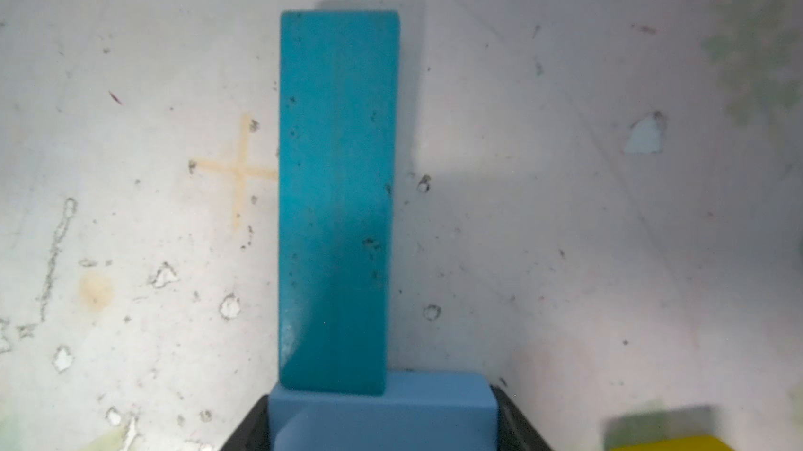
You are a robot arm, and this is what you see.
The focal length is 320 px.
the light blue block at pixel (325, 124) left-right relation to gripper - Left.
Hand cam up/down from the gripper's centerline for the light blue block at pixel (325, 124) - Up.
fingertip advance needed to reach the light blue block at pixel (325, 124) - 16mm.
